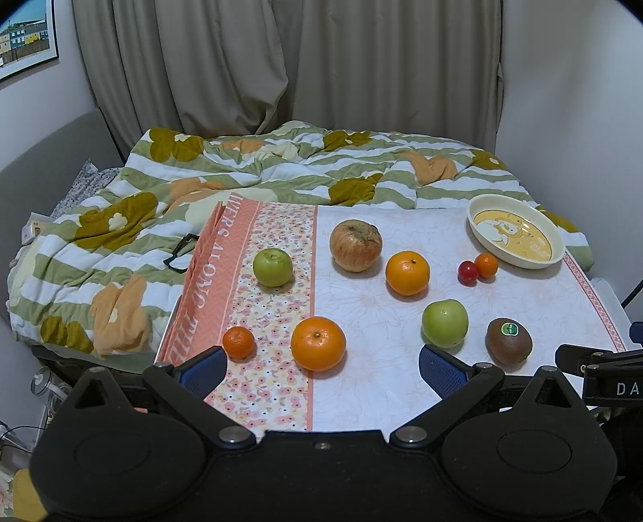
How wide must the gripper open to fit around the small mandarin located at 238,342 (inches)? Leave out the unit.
1.4
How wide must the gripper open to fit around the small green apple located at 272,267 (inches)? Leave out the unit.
2.0
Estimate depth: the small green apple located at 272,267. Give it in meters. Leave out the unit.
0.376
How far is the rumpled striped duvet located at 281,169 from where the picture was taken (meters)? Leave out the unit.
1.002
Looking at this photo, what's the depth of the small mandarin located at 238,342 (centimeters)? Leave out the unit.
31.3
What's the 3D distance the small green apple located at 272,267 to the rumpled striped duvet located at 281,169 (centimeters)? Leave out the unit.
73.3
